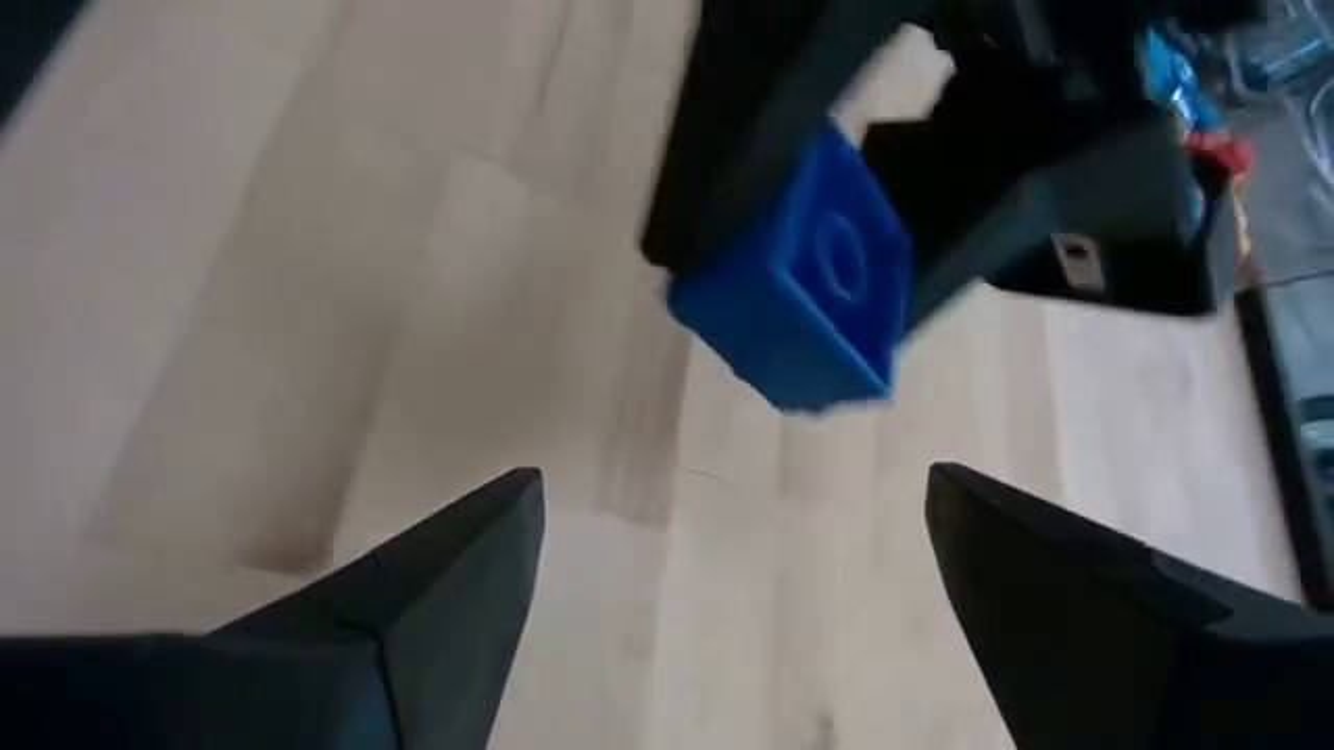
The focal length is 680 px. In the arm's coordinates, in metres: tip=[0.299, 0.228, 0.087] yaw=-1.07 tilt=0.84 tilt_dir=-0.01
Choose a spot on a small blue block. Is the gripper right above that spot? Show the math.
Small blue block: pixel (795, 305)
Where the gripper would land: (540, 548)
Error right in the image ≈ -0.010 m, after correcting for the viewing angle (in raw pixels, the point is right of the landing spot)
Error up in the image ≈ 0.018 m
Image right, in the arm's axes = (cos(yaw), sin(yaw)) = (cos(-1.07), sin(-1.07)) = (0.480, -0.877)
Image up, in the arm's axes = (-sin(yaw), cos(yaw)) = (0.877, 0.480)
Move = error right · image right + error up · image up = -0.010 · (0.480, -0.877) + 0.018 · (0.877, 0.480) = (0.011, 0.017) m
New position = tip + move = (0.299, 0.228) + (0.011, 0.017) = (0.310, 0.245) m
Length of the move = √(0.011² + 0.017²) = 0.02025 m
Lined up (within 0.02 m)? 0.02025 ≥ 0.02, so no
